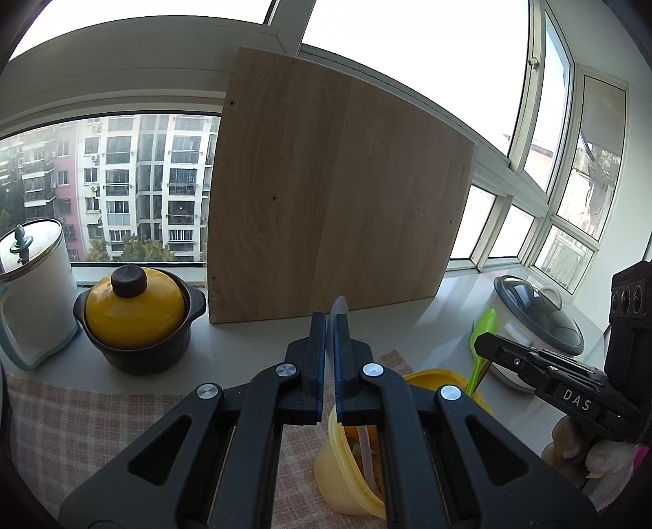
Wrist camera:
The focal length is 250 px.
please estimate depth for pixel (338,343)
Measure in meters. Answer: 0.096 meters
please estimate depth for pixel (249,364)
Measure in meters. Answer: 0.321 meters
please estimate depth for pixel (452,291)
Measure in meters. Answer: 0.681 meters
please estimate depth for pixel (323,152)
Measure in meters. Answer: 0.339 meters
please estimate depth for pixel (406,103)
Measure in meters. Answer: 0.362 meters
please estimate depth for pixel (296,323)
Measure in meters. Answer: 0.425 meters
